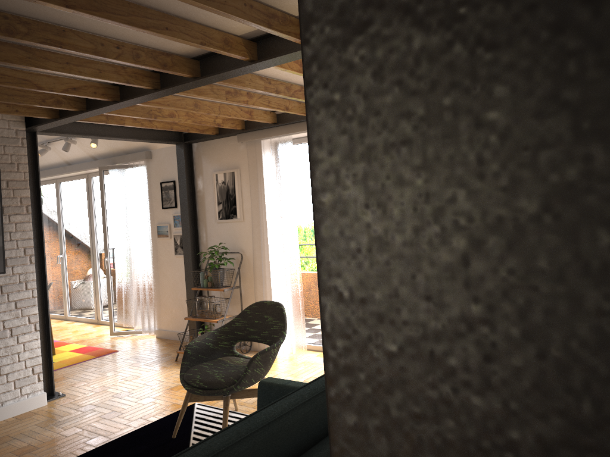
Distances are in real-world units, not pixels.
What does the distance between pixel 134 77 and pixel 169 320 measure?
3927 millimetres

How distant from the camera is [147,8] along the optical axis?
7.99 feet

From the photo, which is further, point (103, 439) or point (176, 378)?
point (176, 378)

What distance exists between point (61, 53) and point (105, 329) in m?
5.32

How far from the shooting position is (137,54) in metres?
2.95

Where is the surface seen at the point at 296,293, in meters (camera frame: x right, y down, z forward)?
(-0.09, 0.89, 5.34)

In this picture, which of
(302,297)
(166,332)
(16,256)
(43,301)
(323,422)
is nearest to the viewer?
(323,422)

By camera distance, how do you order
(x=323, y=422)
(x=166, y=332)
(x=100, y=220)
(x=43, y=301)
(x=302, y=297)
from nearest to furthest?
(x=323, y=422)
(x=43, y=301)
(x=302, y=297)
(x=166, y=332)
(x=100, y=220)

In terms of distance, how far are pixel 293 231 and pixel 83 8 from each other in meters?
3.46

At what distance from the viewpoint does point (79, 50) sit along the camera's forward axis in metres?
2.67

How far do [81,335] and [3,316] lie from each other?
309 centimetres

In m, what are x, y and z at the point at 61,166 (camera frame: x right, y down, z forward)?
(-3.63, -0.58, 7.86)

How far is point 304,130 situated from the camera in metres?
5.14

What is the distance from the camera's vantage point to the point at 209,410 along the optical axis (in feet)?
13.4

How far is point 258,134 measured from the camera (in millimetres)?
5476

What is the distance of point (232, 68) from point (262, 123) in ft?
7.58

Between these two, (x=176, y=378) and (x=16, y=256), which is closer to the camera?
(x=16, y=256)

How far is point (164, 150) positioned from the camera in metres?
6.49

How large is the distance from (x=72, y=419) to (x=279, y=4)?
348cm

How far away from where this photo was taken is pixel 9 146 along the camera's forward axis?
4.37 m

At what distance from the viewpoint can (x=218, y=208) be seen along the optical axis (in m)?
5.96

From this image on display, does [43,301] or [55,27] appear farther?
[43,301]

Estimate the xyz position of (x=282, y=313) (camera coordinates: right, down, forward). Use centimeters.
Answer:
(-16, 77, 380)
